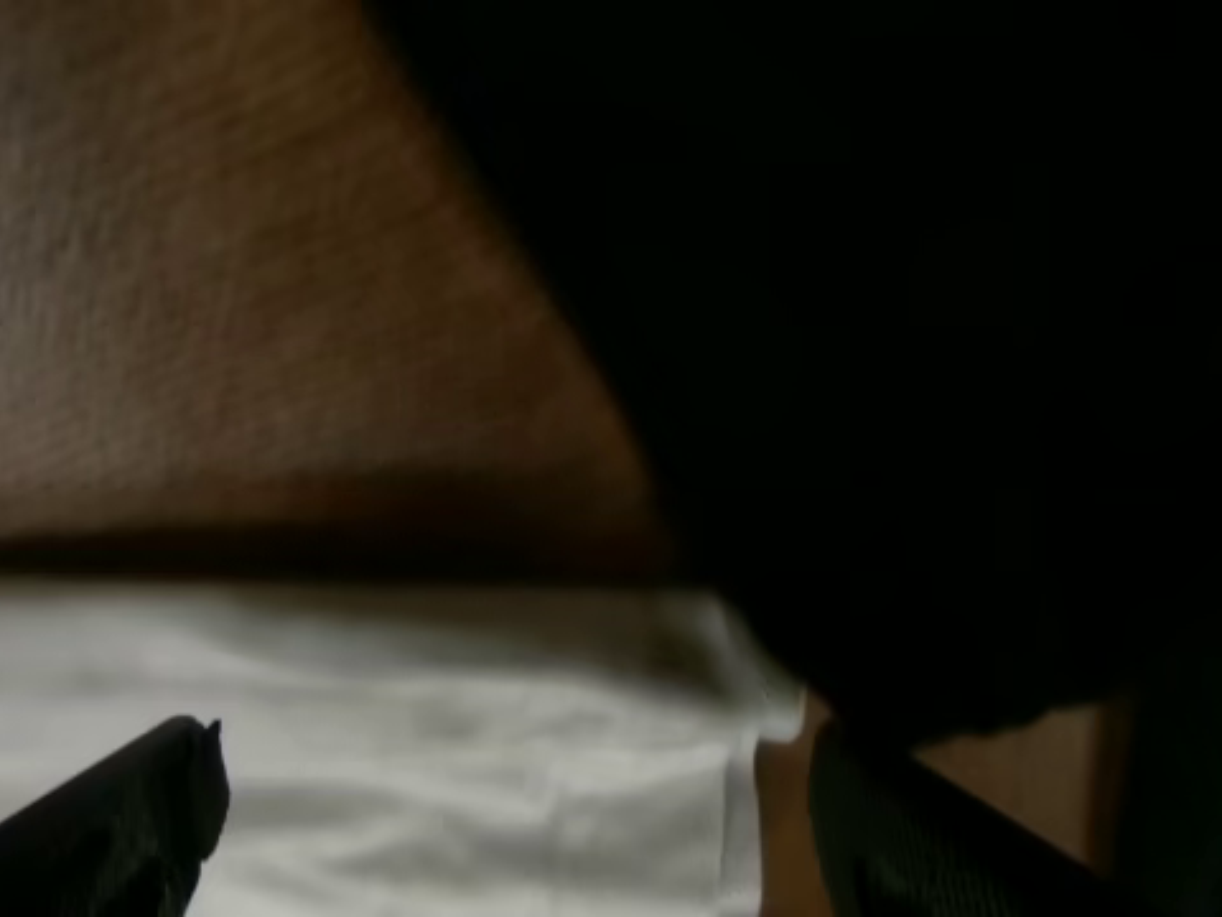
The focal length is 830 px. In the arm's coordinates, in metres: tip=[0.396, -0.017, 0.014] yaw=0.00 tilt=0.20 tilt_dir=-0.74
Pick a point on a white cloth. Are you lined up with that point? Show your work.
White cloth: at (492, 739)
Where the gripper would land: (490, 610)
Gap right in the picture: about 0.000 m
Gap up in the picture: about -0.028 m
Picture right, in the arm's axes = (cos(yaw), sin(yaw)) = (cos(0.00), sin(0.00)) = (1.000, 0.000)
Picture up, in the arm's axes = (-sin(yaw), cos(yaw)) = (0.000, 1.000)
Move = gap right * picture right + gap up * picture up = 0.000 * (1.000, 0.000) + (-0.028) * (0.000, 1.000) = (0.000, -0.028) m
New position = tip + move = (0.396, -0.017) + (0.000, -0.028) = (0.396, -0.045) m
Distance to move = sqrt(0.000^2 + (-0.028)^2) = 0.028 m
Lined up (within 0.02 m)? 0.028 >= 0.02, so no
